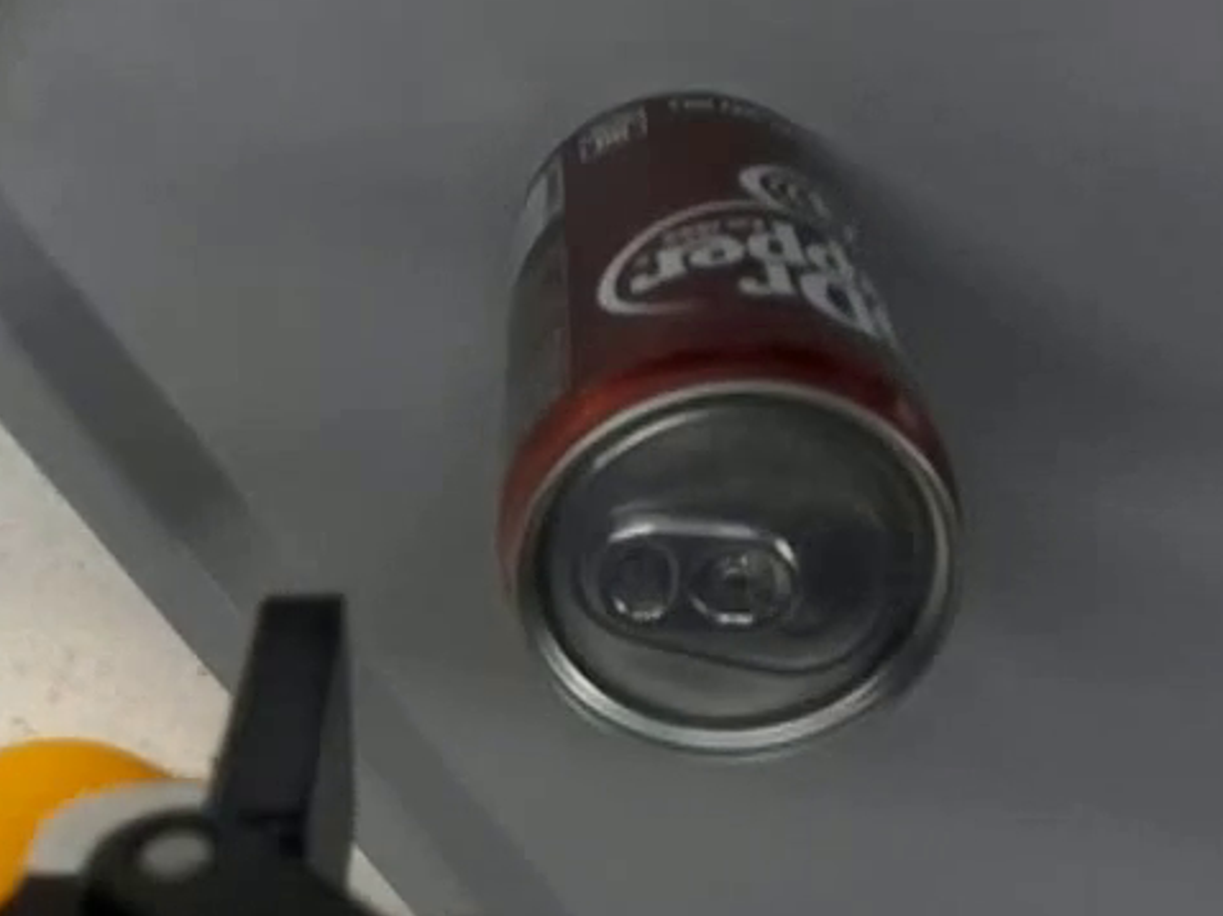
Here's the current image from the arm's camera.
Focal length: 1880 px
The camera sees the can at a depth of 21.9 centimetres.
The width of the can is 5.2 centimetres.
